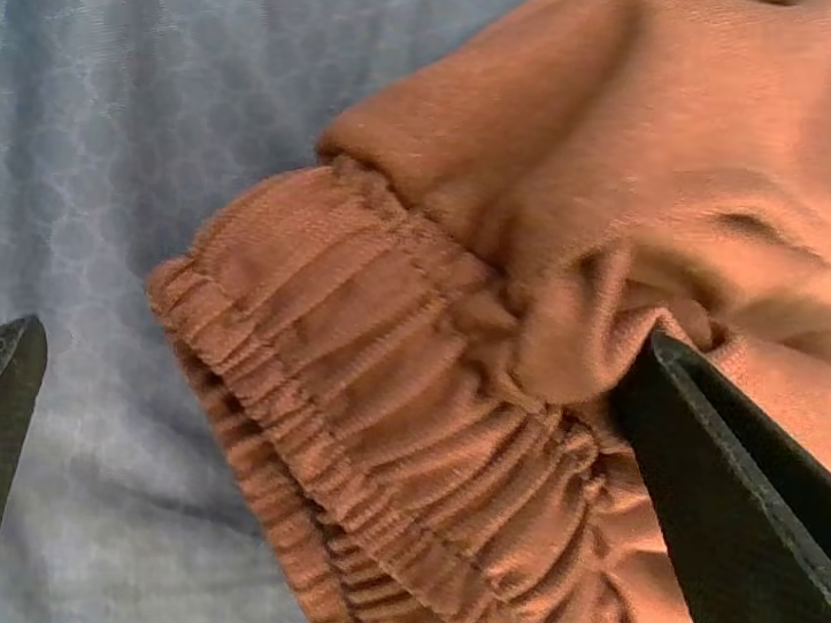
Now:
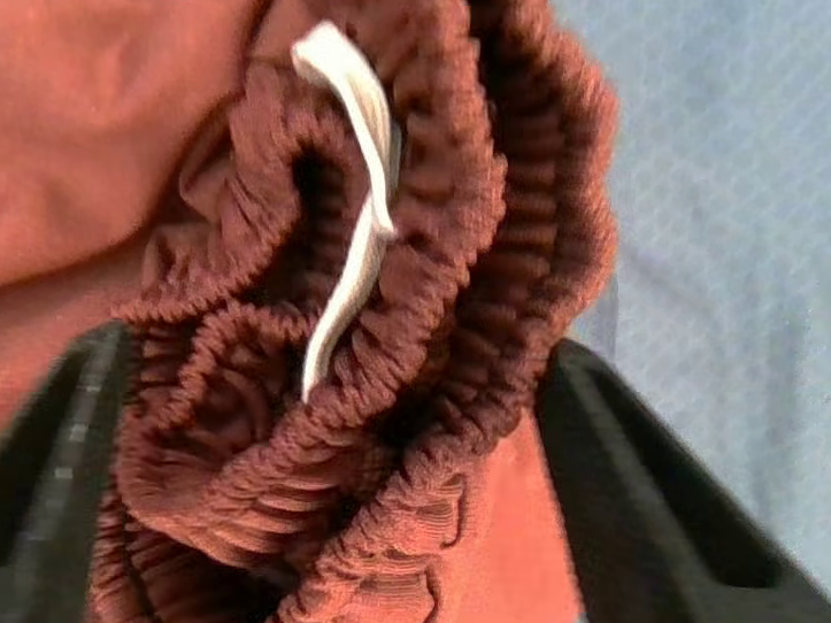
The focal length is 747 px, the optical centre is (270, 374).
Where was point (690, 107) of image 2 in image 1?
out of view
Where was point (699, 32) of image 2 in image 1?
out of view
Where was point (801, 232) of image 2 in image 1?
out of view
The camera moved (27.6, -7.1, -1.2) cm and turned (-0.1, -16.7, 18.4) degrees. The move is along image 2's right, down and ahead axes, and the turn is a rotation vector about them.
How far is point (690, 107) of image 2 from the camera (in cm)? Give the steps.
Match in image 1: out of view, so can't triangulate
Depth ≈ 25.0 cm
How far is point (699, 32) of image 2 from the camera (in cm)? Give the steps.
Match in image 1: out of view, so can't triangulate
Depth ≈ 24.8 cm
